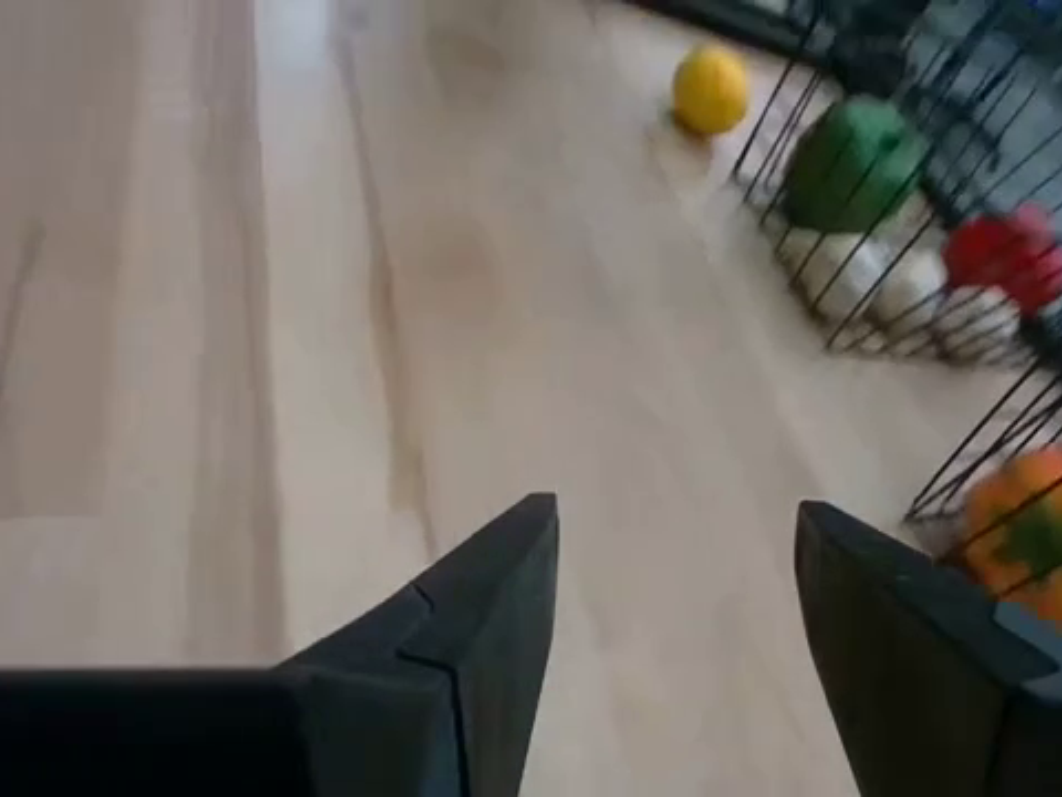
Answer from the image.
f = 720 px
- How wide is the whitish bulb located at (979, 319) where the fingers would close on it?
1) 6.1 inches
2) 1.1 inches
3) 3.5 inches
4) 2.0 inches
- 4) 2.0 inches
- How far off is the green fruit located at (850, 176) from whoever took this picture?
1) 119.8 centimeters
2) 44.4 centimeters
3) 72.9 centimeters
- 2) 44.4 centimeters
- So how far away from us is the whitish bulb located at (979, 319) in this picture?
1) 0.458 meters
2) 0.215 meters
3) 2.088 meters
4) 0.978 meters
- 1) 0.458 meters
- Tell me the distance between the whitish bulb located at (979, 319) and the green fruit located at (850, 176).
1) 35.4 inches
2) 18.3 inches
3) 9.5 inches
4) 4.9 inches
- 4) 4.9 inches
